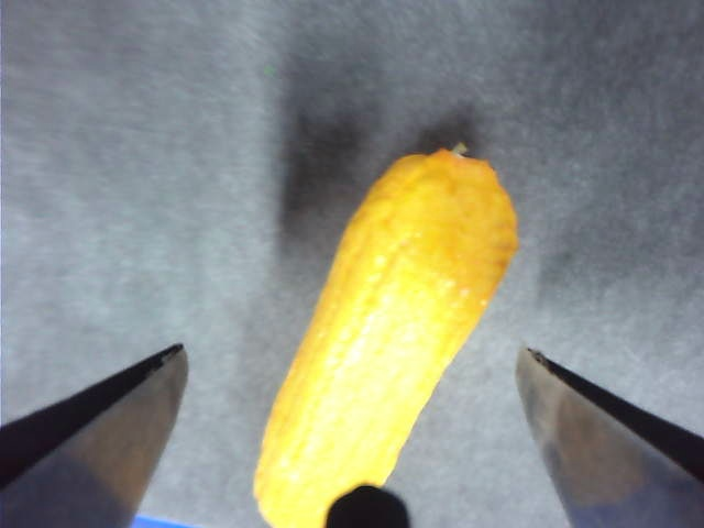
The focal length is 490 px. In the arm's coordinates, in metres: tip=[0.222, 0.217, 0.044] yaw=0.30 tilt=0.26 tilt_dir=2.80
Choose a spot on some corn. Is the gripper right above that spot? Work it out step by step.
Corn: at (389, 337)
Where the gripper would land: (360, 358)
Gap right in the picture ~ 0.009 m
Gap up in the picture ~ 0.009 m
Picture right, in the arm's axes = (cos(yaw), sin(yaw)) = (cos(0.30), sin(0.30)) = (0.955, 0.296)
Picture up, in the arm's axes = (-sin(yaw), cos(yaw)) = (-0.296, 0.955)
Move = gap right * picture right + gap up * picture up = 0.009 * (0.955, 0.296) + 0.009 * (-0.296, 0.955) = (0.006, 0.011) m
New position = tip + move = (0.222, 0.217) + (0.006, 0.011) = (0.228, 0.228) m
Distance to move = sqrt(0.006**2 + 0.011**2) = 0.013 m
Lined up (within 0.02 m)? 0.013 < 0.02, so yes
